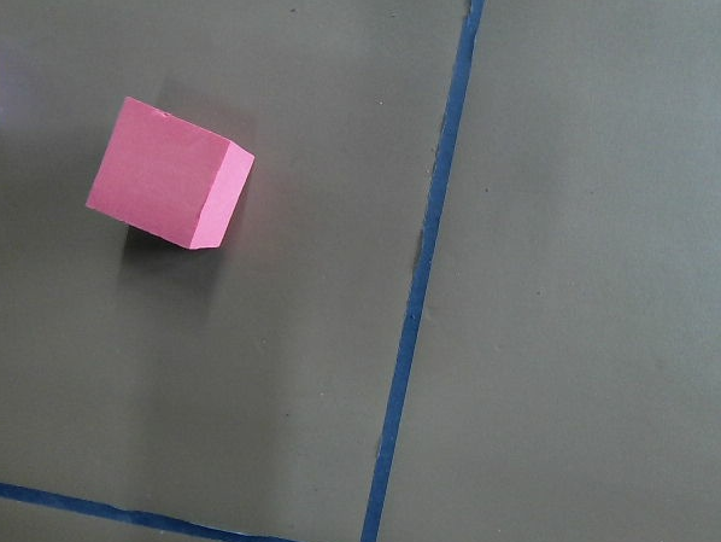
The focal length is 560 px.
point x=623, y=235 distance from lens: 34.8 centimetres
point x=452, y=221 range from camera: 34.8 centimetres
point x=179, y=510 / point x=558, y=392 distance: 25.7 centimetres
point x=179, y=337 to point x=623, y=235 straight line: 28.7 centimetres
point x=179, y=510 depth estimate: 36.4 centimetres
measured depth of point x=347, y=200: 34.8 centimetres
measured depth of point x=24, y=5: 34.2 centimetres
